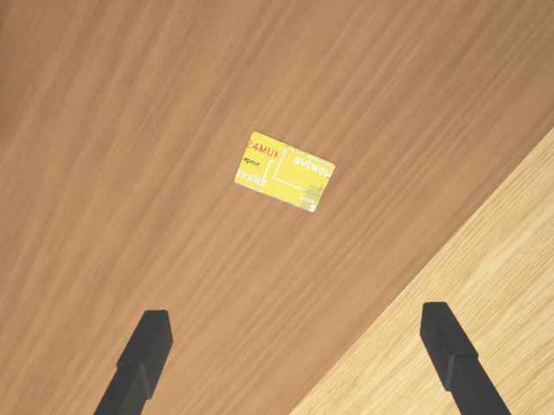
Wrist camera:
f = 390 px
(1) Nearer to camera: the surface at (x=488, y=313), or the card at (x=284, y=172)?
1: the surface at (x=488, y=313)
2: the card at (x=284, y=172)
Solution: 2: the card at (x=284, y=172)
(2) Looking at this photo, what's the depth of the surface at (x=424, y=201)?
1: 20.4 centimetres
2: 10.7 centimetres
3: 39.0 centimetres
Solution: 3: 39.0 centimetres
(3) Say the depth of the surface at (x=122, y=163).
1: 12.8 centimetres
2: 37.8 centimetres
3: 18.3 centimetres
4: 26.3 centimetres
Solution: 2: 37.8 centimetres
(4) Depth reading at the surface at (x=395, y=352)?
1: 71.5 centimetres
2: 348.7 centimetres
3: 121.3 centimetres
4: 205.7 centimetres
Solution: 3: 121.3 centimetres
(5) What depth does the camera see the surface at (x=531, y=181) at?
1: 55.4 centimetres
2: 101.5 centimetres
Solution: 2: 101.5 centimetres
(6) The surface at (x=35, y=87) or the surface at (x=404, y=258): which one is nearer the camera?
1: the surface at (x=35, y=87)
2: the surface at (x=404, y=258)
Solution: 1: the surface at (x=35, y=87)
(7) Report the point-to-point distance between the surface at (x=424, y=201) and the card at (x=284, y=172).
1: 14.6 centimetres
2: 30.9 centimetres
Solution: 1: 14.6 centimetres
